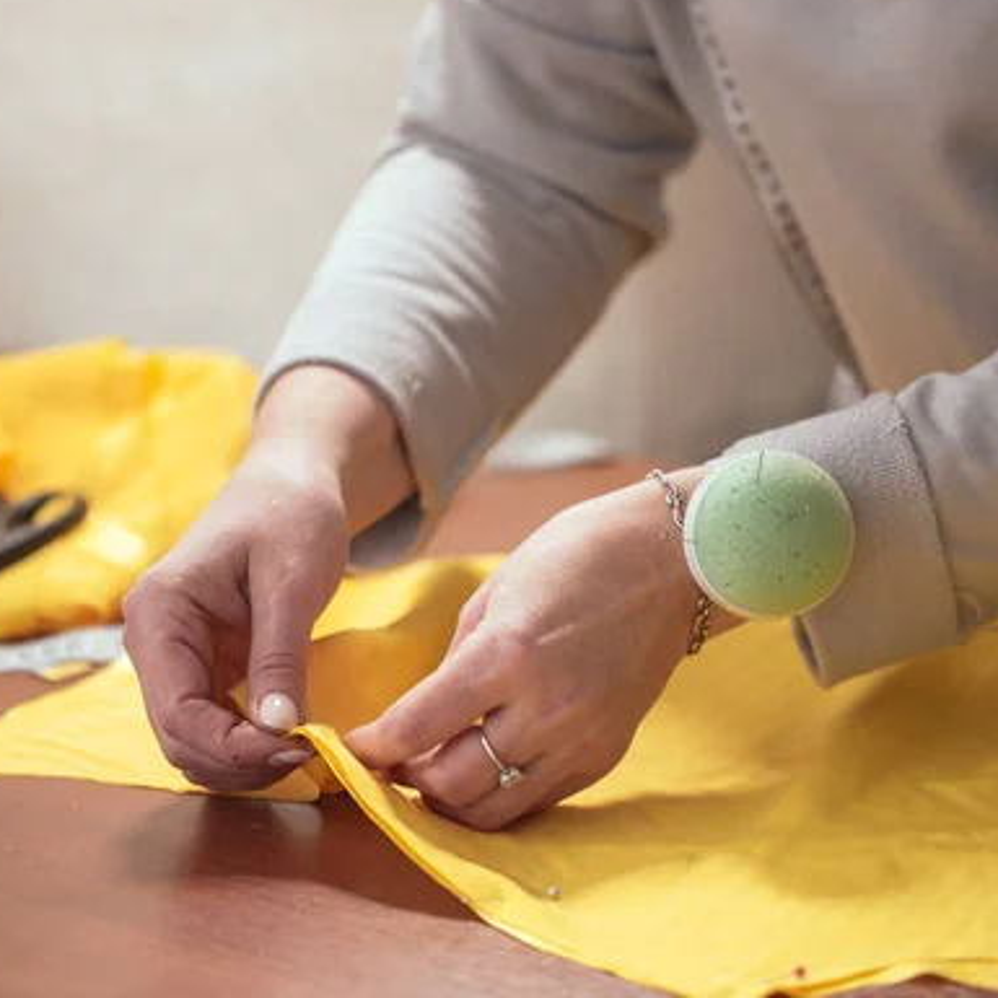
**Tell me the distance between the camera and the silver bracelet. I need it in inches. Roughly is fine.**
39 inches

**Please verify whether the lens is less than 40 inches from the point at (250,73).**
No

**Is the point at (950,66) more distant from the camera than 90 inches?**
No

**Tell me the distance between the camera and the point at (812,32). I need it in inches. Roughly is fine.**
44 inches

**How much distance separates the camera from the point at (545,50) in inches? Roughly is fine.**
49 inches

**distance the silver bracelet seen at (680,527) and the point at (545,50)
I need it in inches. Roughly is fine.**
13 inches

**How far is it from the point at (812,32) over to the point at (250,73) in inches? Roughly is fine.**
28 inches

